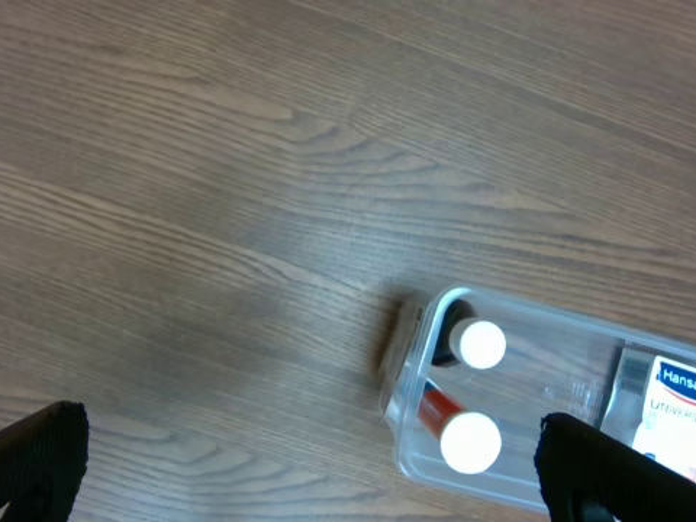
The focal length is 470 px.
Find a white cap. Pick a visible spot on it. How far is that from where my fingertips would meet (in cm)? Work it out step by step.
Where the fingertips would meet: at (306, 429), depth ≈ 9.5 cm
White cap: at (471, 437), depth ≈ 26.3 cm
Ahead = object depth − fingertip depth = 26.3 − 9.5 = 16.8 cm
Right of the fingertips ≈ 9.1 cm
Down from the fingertips ≈ 6.4 cm
Total distance = √(ahead² + right² + down²) = √(16.8² + 9.1² + 6.4²) = 20.1 cm
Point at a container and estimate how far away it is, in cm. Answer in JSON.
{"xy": [561, 371], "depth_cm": 41.7}
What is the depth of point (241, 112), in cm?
38.9
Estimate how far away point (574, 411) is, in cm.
41.8
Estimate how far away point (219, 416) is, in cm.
38.5
